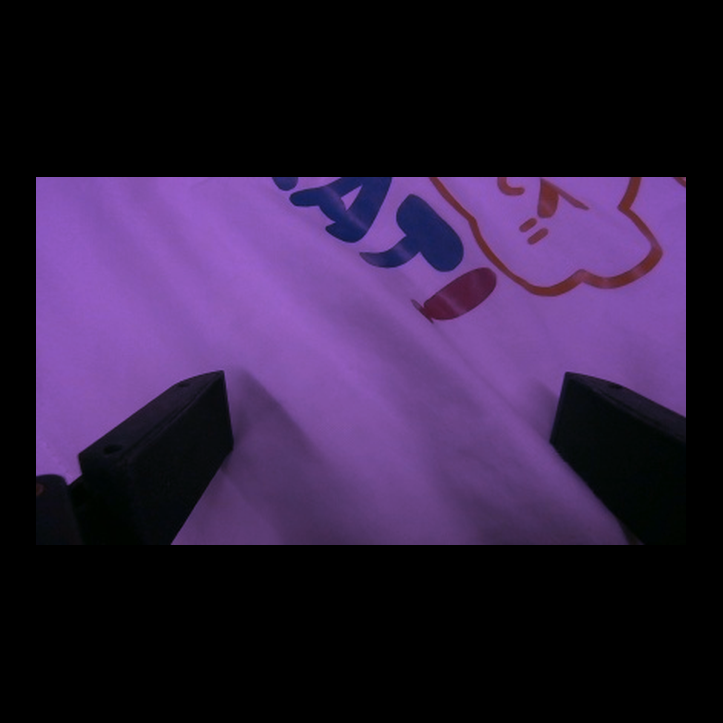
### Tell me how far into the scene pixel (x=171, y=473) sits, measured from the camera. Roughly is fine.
6 cm.

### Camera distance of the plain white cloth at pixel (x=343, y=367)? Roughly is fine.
10 cm.

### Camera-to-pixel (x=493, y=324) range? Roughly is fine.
11 cm.

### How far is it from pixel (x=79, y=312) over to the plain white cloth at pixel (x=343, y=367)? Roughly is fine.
10 cm.

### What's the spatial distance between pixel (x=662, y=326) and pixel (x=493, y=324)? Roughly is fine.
6 cm.

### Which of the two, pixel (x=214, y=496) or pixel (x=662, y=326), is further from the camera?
Pixel (x=662, y=326).

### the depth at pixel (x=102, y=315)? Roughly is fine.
11 cm.

